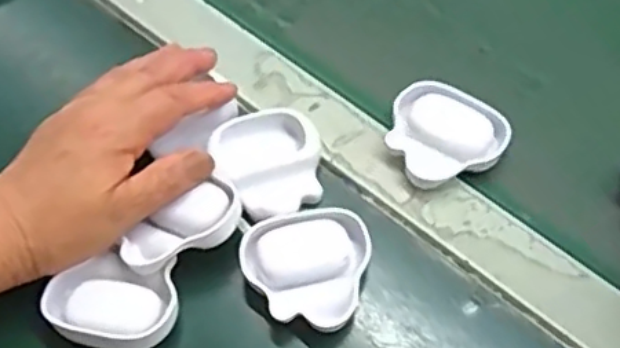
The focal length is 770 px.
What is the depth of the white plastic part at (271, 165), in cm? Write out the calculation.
Edges: (207, 148), (322, 148)
Physical size ≈ 6.1 cm
Apparent size = 322 - 207 = 115 px
Distance = focal length · physical size / apparent size = 770 · 6.1 / 115 = 40.8 cm
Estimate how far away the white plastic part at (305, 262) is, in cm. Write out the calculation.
Edges: (238, 257), (371, 257)
Physical size ≈ 6.6 cm
Apparent size = 371 - 238 = 133 px
Distance = focal length · physical size / apparent size = 770 · 6.6 / 133 = 38.2 cm
